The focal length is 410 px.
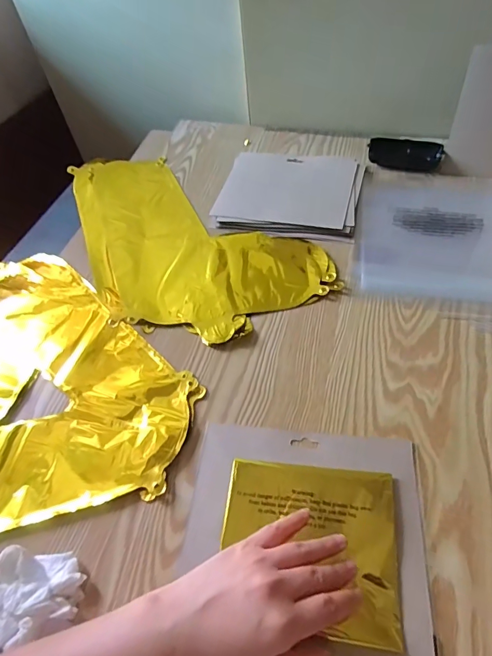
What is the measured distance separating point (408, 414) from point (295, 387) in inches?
4.45

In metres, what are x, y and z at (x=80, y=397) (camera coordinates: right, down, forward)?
(-0.177, 0.074, 0.437)

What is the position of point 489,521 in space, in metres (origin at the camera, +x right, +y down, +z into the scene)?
(0.201, 0.160, 0.336)

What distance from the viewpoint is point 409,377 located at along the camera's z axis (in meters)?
0.423

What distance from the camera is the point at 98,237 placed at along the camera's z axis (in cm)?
59.3

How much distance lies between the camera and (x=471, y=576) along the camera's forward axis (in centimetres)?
31.5

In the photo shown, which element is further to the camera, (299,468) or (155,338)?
(155,338)

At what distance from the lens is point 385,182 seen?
63.5 cm

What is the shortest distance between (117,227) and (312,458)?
0.436 meters

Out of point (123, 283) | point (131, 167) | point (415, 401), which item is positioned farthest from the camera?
point (131, 167)

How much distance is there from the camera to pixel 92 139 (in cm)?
108.1

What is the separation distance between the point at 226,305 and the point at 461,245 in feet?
1.040

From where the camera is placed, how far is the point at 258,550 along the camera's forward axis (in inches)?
11.71

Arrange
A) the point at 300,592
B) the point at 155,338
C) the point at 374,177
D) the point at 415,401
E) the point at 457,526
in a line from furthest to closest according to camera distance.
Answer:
the point at 374,177, the point at 155,338, the point at 415,401, the point at 457,526, the point at 300,592

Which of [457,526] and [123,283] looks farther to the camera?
[123,283]

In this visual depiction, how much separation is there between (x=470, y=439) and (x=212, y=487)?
243mm

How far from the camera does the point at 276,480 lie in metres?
0.364

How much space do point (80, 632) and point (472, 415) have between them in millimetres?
371

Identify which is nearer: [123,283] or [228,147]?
[123,283]

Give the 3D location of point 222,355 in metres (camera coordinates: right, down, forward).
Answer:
(-0.026, 0.031, 0.461)

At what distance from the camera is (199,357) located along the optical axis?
465 mm

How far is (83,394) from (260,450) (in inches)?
7.88

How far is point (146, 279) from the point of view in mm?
544
